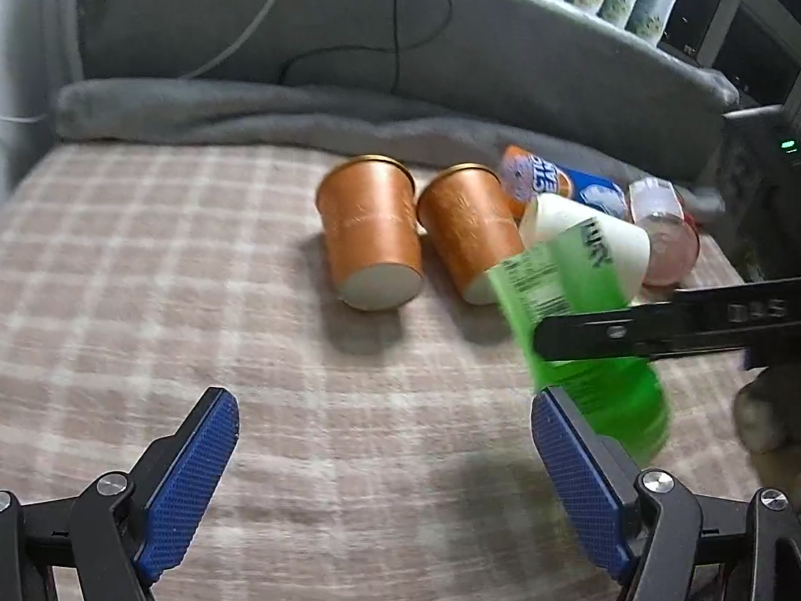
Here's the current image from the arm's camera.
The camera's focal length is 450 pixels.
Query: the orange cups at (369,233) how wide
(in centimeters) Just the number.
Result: 6.2
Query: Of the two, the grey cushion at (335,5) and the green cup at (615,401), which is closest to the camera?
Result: green cup
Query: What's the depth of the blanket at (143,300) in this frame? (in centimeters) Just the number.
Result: 24.2
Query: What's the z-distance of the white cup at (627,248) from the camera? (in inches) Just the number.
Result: 11.6
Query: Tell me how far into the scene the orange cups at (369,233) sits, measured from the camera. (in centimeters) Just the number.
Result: 25.8
